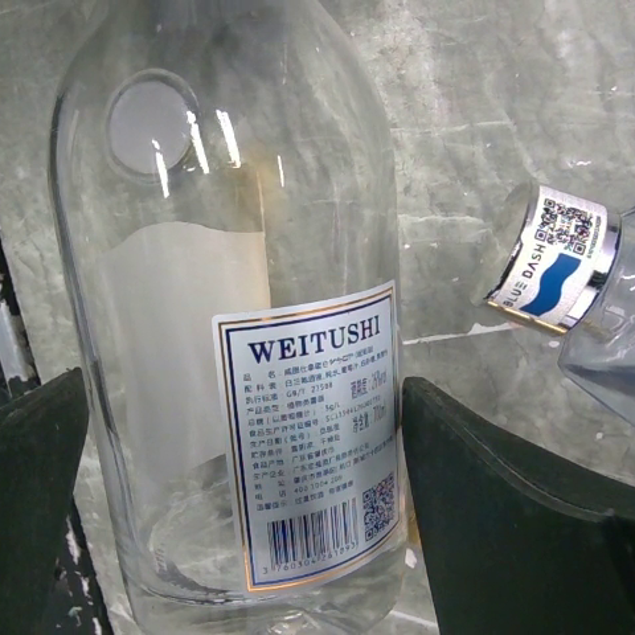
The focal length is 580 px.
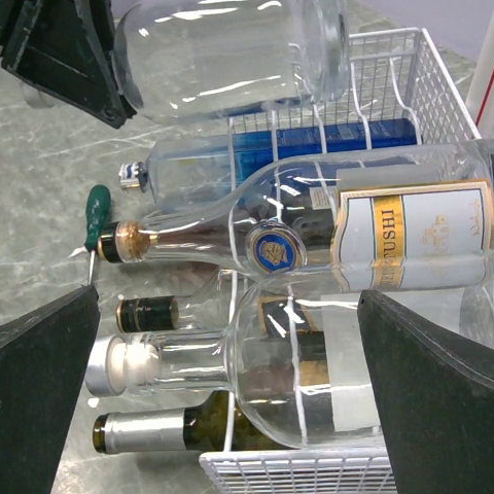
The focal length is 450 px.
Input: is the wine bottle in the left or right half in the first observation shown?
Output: Left.
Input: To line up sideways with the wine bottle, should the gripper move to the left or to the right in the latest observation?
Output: Right.
